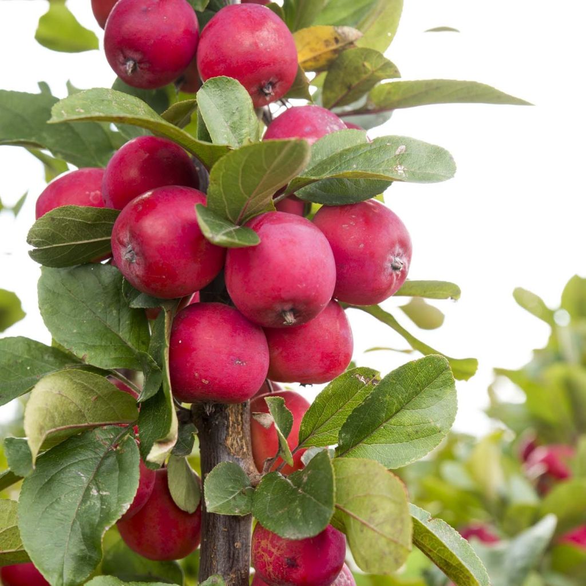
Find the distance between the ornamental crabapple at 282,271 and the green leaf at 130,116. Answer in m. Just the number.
0.080
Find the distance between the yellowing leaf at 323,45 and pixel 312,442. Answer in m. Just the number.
0.199
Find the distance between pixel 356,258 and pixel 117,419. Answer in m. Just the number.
0.117
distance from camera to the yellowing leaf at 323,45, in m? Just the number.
0.520
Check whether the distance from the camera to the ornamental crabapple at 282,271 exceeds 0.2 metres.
yes
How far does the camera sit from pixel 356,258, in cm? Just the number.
43.5
